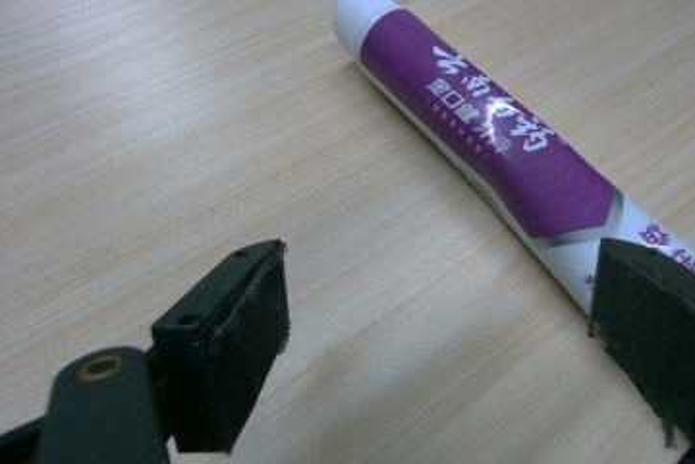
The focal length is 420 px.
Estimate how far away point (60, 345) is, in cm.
12.4
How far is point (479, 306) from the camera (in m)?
0.14
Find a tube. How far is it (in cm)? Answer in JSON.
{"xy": [481, 124], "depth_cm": 13.8}
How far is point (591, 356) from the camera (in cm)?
12.8
